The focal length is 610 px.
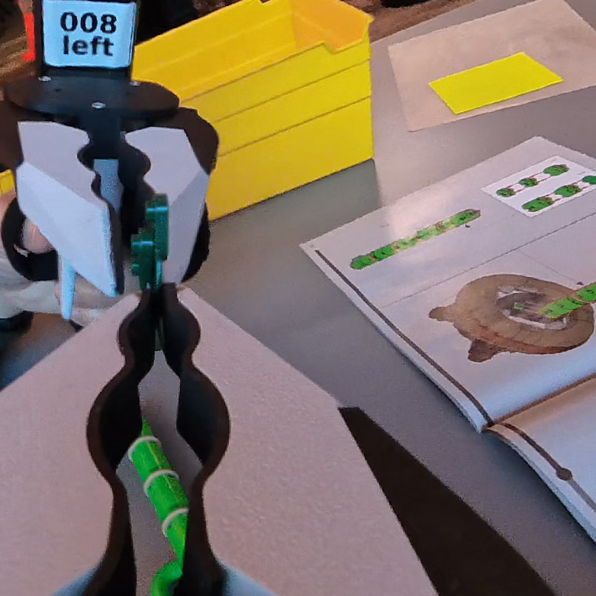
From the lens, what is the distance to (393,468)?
8.8 cm

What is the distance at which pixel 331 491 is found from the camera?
0.270 ft

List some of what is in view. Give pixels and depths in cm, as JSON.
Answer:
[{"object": "yellow bin", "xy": [275, 88], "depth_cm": 44.4}, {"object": "stalk", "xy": [160, 485], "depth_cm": 27.1}]

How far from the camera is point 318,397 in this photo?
3.96 inches

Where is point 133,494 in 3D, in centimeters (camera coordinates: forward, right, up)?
(29.1, -8.4, -9.9)

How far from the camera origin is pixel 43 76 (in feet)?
0.866

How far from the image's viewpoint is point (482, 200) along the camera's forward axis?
42.8 cm

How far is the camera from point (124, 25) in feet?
0.869

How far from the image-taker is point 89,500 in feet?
0.242

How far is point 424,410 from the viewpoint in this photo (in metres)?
0.300
